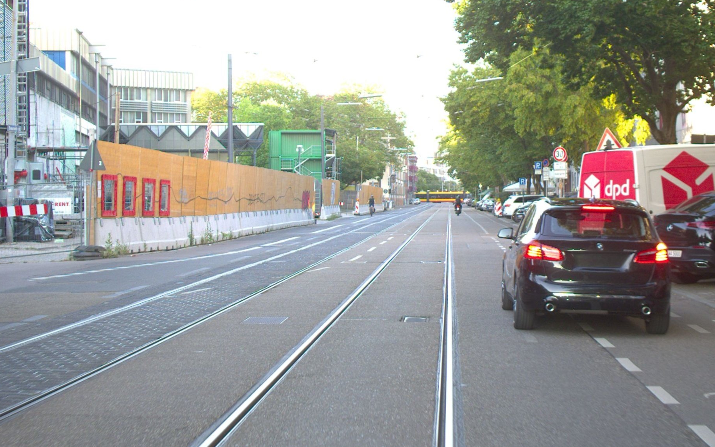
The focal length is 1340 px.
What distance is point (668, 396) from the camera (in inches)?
414

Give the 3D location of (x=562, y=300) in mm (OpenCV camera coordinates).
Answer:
(2282, 847, 14902)

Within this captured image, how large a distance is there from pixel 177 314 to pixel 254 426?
341 inches

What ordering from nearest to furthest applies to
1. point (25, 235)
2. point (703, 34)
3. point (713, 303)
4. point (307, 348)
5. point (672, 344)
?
point (307, 348) → point (672, 344) → point (713, 303) → point (703, 34) → point (25, 235)

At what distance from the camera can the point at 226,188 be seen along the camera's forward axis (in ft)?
163

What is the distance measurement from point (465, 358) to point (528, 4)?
21761 mm

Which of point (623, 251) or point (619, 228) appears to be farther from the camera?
point (619, 228)

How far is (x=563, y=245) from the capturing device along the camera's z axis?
1506cm

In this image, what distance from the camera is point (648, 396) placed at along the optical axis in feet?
34.3

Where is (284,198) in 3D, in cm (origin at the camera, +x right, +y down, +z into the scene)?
(-364, -125, 6658)

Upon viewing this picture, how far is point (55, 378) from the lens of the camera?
444 inches

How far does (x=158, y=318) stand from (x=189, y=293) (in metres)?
4.38

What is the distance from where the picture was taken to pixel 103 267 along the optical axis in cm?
2928

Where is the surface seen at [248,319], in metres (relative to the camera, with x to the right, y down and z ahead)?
(-1.36, 1.18, 16.71)

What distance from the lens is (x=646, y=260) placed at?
14.8 meters

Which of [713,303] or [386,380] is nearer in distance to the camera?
[386,380]

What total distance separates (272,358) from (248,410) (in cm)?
288

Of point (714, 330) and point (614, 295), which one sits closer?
point (614, 295)

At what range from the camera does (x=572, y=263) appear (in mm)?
14999

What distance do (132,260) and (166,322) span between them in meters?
16.2

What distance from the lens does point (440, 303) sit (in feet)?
62.4

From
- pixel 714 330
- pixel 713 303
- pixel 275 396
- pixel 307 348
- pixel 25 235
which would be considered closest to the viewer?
pixel 275 396

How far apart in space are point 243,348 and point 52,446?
5256 millimetres
